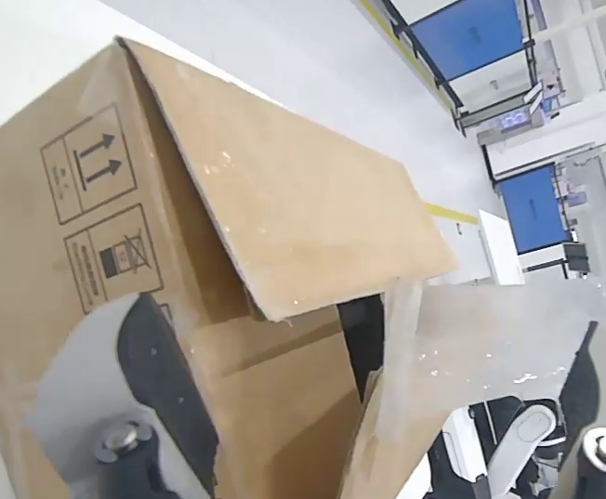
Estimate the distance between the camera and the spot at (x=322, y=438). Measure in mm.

~204 millimeters

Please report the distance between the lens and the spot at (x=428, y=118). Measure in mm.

~4219 millimeters

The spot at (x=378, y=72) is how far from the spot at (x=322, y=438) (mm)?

~3367 millimeters

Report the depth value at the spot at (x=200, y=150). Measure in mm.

~182 millimeters

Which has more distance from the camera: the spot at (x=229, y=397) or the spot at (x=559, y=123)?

The spot at (x=559, y=123)

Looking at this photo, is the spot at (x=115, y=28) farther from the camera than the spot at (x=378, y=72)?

No

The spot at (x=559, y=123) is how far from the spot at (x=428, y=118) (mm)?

~2363 millimeters

